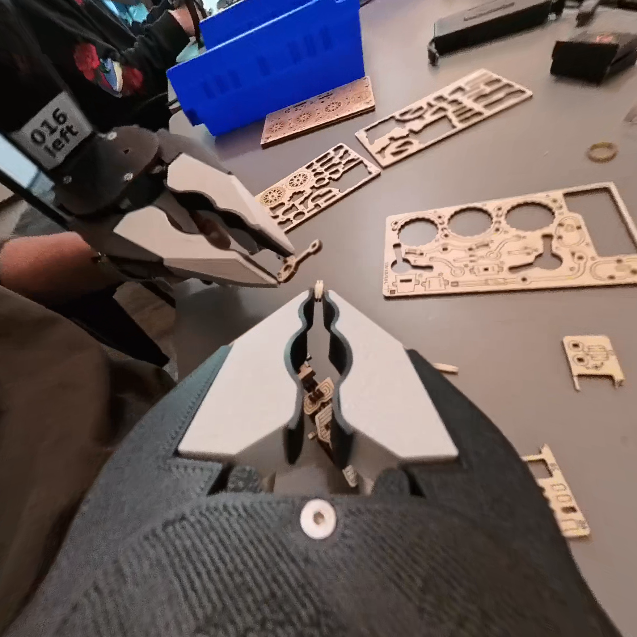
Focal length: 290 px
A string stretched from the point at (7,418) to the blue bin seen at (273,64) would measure 0.492 m.
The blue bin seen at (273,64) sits 0.407 m from the camera.
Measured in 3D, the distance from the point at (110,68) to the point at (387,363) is 1.146 m.
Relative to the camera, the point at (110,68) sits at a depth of 0.794 m.
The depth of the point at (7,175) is 0.688 m.
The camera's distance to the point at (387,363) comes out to 0.089 m.
